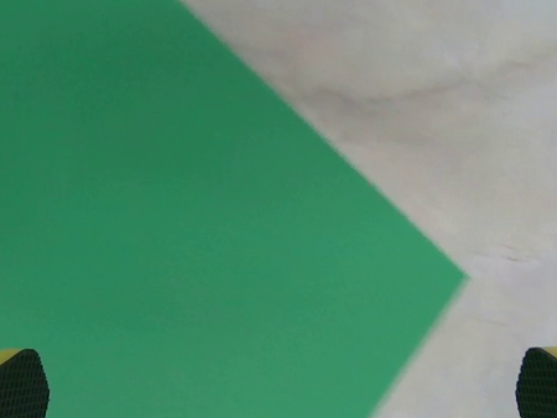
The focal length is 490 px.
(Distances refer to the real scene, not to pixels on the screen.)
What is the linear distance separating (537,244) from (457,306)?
0.046m

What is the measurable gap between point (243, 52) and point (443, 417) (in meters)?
0.159

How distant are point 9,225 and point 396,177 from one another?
0.427 ft

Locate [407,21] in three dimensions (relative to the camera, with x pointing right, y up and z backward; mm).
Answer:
(48, 70, -178)

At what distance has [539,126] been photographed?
7.89 inches

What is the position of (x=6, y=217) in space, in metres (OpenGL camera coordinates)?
(-0.080, -0.002, -0.141)

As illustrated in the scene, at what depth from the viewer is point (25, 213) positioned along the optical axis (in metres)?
0.143

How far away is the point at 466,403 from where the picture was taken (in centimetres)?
19.7

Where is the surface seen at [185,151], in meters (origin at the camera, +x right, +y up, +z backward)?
(-0.030, 0.019, -0.156)

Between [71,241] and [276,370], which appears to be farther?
[276,370]

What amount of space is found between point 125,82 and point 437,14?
11.8 centimetres

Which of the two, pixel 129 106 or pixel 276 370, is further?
pixel 276 370

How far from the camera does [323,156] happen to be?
0.171 m

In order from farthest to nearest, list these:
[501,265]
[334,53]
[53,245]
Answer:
[501,265]
[334,53]
[53,245]

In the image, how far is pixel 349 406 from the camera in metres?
0.181

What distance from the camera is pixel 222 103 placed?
159 millimetres

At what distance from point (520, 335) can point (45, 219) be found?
187mm

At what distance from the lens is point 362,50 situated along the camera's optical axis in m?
0.173

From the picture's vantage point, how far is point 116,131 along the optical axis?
14.9 centimetres

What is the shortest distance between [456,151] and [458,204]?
21mm

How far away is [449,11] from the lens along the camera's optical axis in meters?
0.183

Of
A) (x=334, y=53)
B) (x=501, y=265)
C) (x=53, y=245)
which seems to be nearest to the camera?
(x=53, y=245)

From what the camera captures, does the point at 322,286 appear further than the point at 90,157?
Yes
